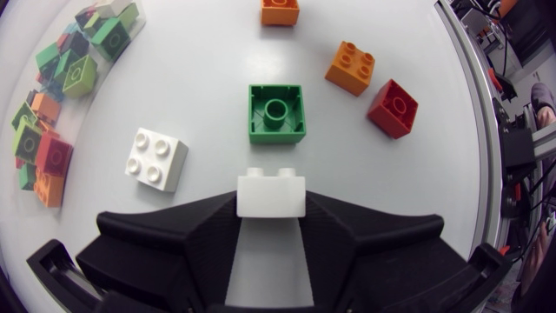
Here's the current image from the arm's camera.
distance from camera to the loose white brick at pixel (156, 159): 10 cm
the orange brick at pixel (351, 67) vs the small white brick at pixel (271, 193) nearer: the small white brick
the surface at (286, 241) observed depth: 11 cm
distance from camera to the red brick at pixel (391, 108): 12 cm
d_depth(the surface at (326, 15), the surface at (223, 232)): 9 cm
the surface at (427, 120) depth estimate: 15 cm
